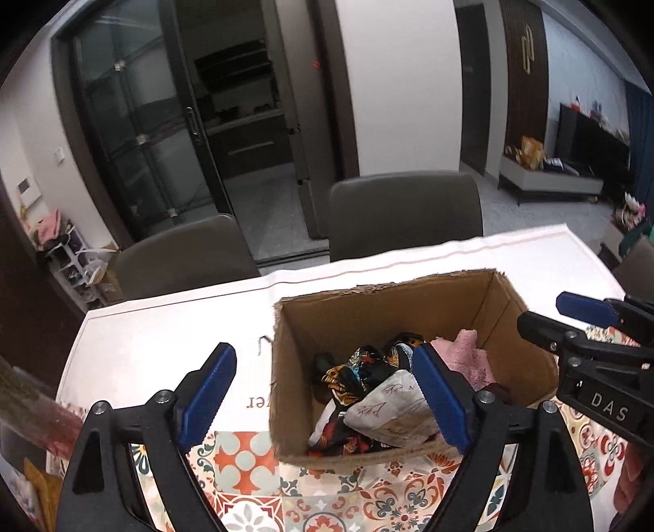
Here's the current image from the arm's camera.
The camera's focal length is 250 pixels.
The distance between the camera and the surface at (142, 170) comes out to 107.0 cm.
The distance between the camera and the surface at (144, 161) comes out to 103.8 cm.
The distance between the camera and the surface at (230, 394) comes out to 32.1 cm.
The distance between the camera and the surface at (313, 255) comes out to 167.7 cm.
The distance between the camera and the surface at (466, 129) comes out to 238.5 cm.
